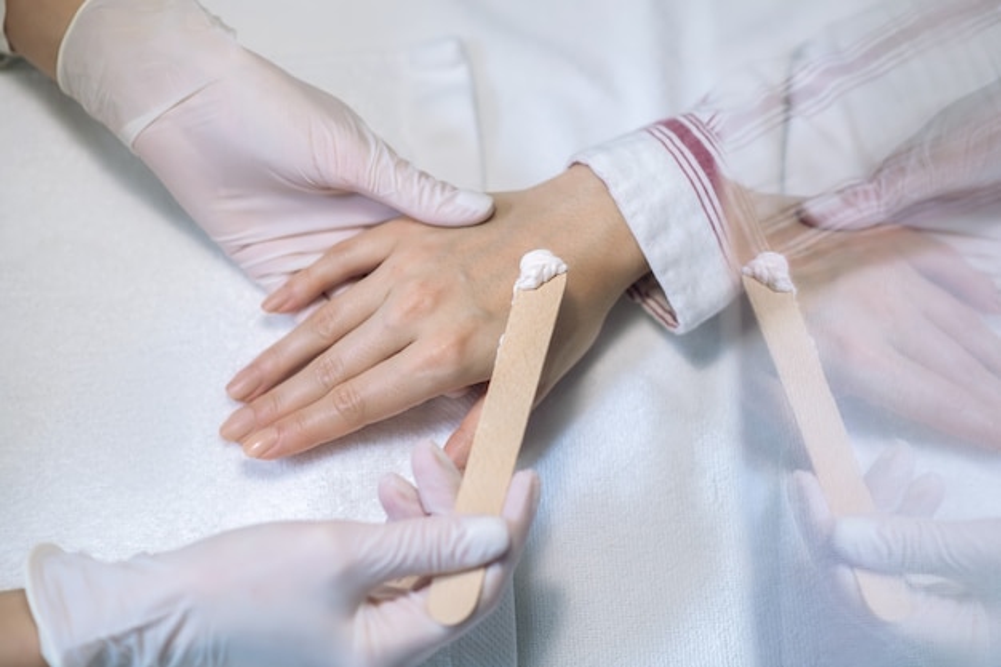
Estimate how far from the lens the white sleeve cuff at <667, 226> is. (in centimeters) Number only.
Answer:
68.4
